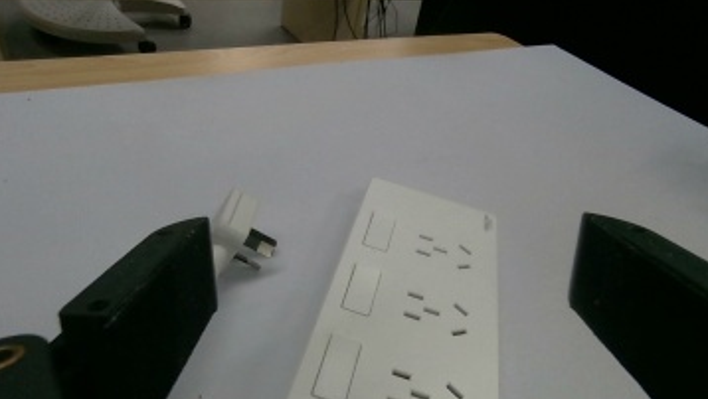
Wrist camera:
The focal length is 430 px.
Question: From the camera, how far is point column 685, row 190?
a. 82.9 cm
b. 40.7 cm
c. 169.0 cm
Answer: b. 40.7 cm

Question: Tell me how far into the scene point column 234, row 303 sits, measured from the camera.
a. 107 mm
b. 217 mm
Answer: b. 217 mm

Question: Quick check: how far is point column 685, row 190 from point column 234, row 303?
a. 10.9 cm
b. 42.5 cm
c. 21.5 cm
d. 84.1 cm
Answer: b. 42.5 cm

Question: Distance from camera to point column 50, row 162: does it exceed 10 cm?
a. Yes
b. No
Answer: a. Yes

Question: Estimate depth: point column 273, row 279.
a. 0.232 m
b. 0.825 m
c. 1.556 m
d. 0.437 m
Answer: a. 0.232 m

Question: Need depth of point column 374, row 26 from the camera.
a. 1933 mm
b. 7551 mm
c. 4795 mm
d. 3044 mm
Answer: a. 1933 mm

